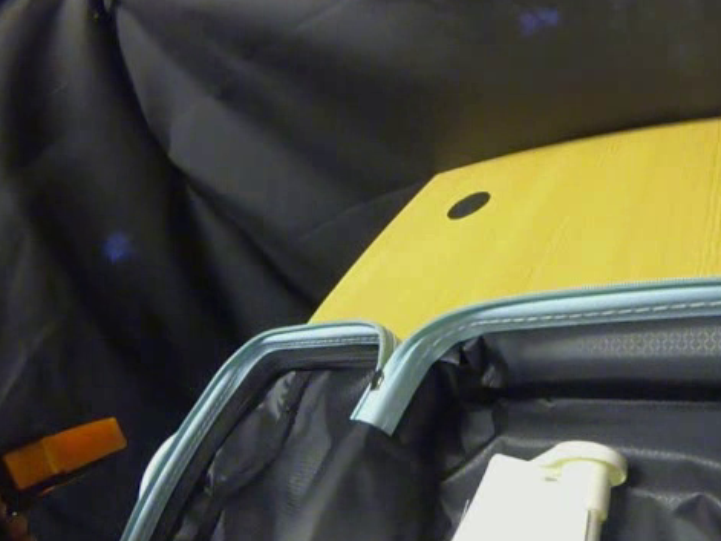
I'm wondering how far the black booth cloth at (215, 152) is from the pale blue soft suitcase at (582, 313). Give it in millimetres. Return JSON. Answer: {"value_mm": 799}
By how much does the camera's distance to the black booth cloth at (215, 152) exceed its distance to the white tube at (505, 535) (millimetres)? Return JSON. Answer: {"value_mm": 678}
Is distance camera to the pale blue soft suitcase at (582, 313) smaller than 400 millimeters? Return JSON. Answer: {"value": true}
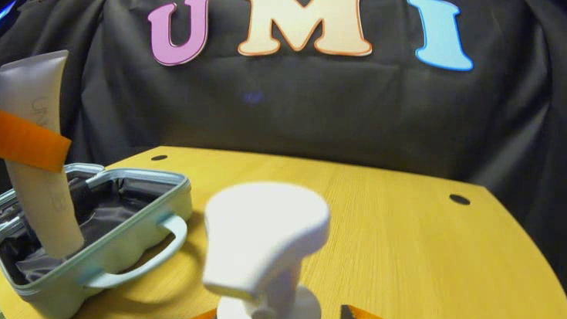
I'm wondering how far the suitcase at (129, 233) is from pixel (343, 57). Give it in millimetres. Return JSON. Answer: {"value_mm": 656}
By how much does the camera's distance to pixel (92, 119) exceed its distance to the suitcase at (129, 233) (millimetres)? Return JSON. Answer: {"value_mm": 603}
Is distance camera to pixel (406, 93) smaller than 1000 millimeters? Return JSON. Answer: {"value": true}
